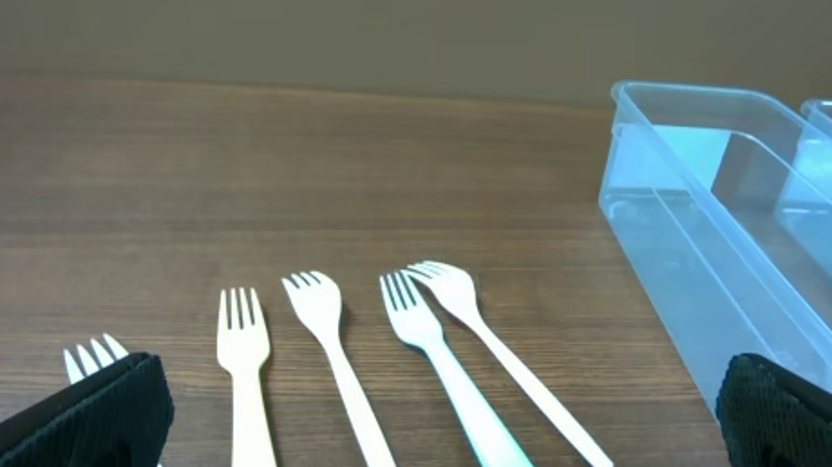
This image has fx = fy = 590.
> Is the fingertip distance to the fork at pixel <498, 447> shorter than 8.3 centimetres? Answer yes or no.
no
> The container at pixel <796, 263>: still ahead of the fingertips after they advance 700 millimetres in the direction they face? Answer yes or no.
no
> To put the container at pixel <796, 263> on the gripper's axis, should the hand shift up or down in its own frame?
down
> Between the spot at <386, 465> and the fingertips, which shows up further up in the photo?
the fingertips
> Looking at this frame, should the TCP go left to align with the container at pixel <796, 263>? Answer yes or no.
no
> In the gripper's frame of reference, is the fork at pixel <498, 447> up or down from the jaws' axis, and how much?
down: 15.9 centimetres
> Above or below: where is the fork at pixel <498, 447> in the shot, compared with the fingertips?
below
